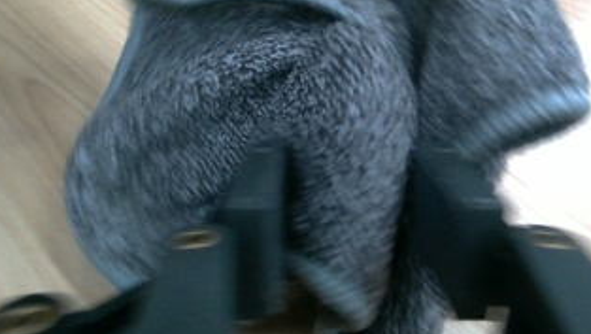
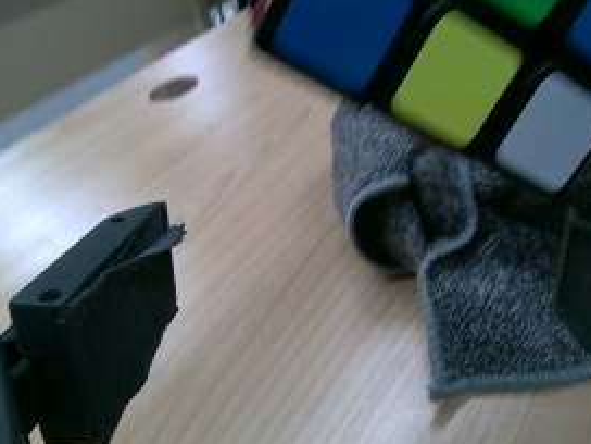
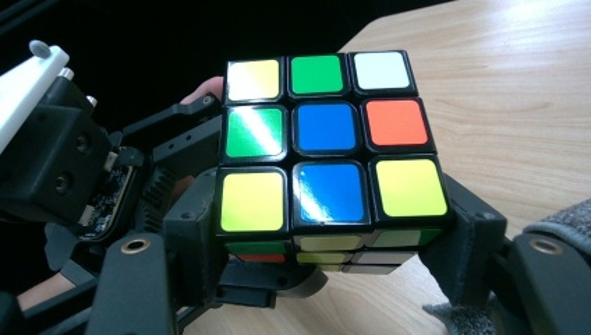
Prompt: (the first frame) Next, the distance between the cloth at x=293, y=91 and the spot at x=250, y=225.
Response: 3.4 centimeters.

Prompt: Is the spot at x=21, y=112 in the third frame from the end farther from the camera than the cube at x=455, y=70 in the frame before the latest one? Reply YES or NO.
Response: YES.

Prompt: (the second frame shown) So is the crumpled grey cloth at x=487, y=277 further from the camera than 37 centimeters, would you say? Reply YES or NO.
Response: NO.

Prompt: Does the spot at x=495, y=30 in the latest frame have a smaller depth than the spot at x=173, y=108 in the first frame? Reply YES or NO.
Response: NO.

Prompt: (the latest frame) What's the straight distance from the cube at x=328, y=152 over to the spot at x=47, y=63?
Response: 10.7 centimeters.

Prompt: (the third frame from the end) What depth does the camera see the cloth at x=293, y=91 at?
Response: 9.2 centimeters.

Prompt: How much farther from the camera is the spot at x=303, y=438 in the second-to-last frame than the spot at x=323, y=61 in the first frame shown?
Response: 8.1 centimeters.

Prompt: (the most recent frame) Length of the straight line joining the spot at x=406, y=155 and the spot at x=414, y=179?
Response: 0.6 centimeters.

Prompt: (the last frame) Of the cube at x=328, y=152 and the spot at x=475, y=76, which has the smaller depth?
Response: The cube at x=328, y=152.

